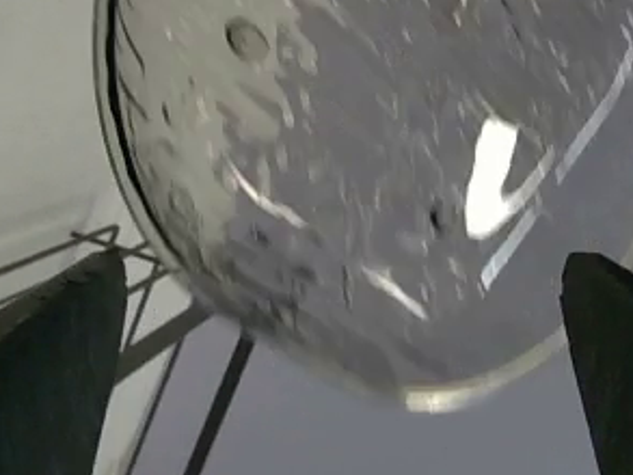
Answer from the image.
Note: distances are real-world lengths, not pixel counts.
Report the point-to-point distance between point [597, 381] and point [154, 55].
3.2 inches.
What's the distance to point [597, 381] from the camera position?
5.2 inches.
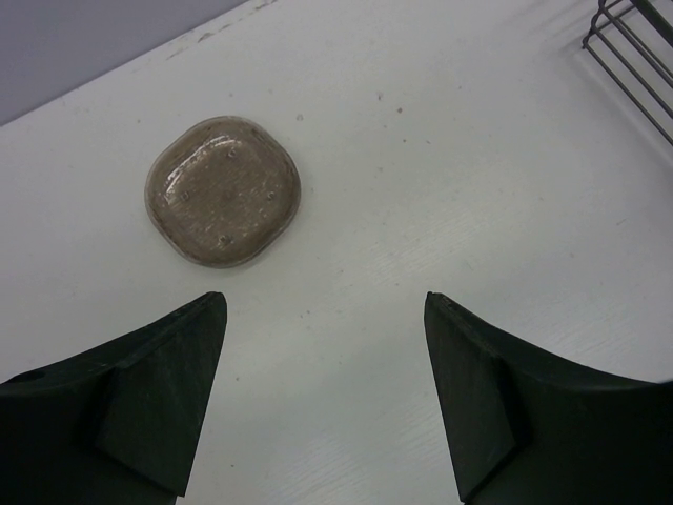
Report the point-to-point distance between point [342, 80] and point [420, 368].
12.3 inches.
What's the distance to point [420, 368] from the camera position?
15.5 inches.
